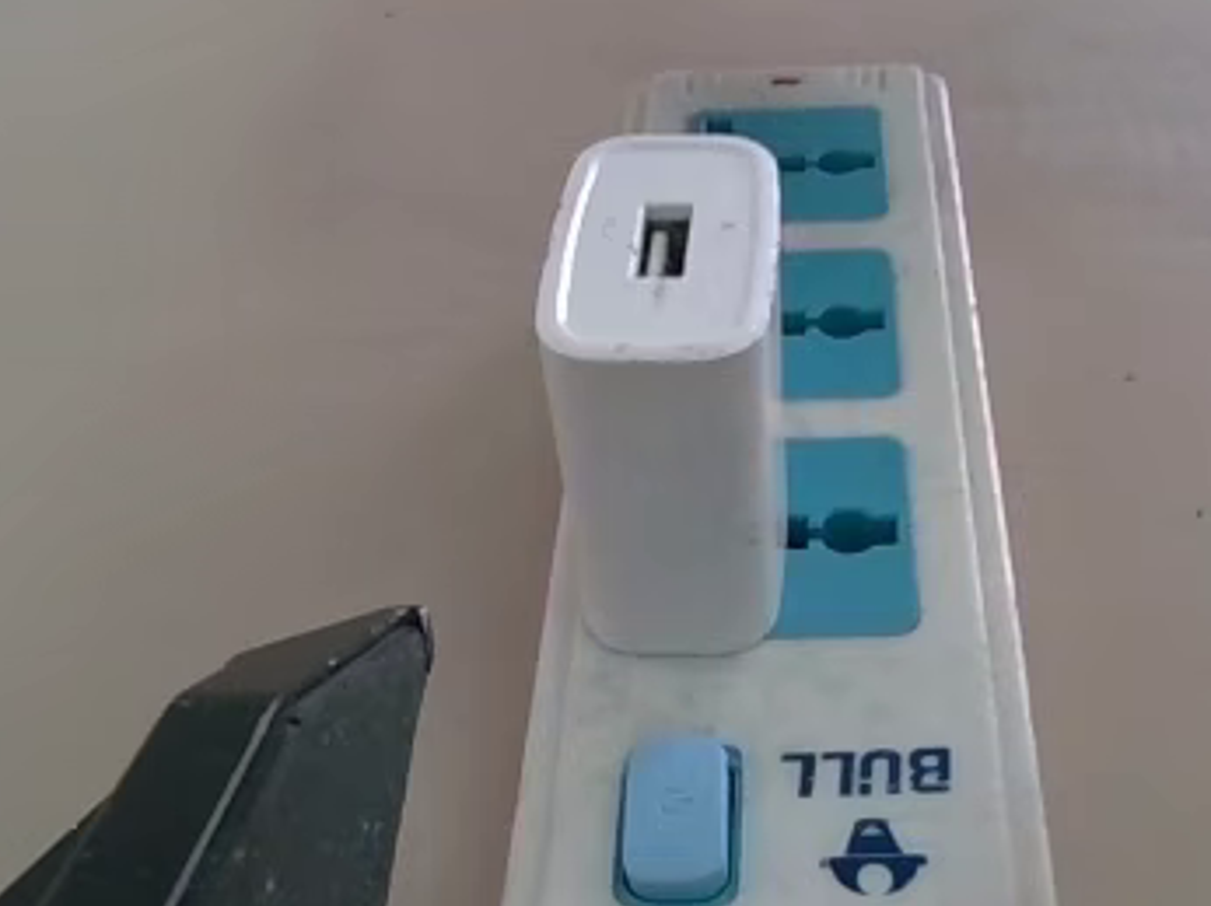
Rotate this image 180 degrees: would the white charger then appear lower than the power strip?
Yes
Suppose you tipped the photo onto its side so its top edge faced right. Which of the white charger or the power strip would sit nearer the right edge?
The white charger
